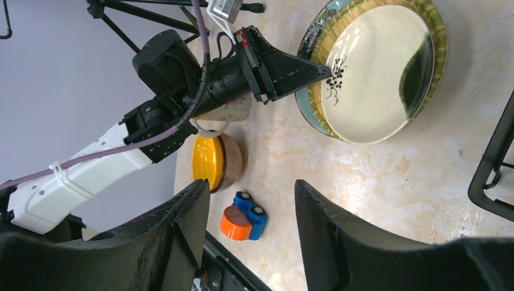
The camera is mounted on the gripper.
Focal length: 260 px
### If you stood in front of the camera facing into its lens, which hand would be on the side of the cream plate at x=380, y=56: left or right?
left

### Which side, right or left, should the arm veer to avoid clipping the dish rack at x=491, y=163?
left

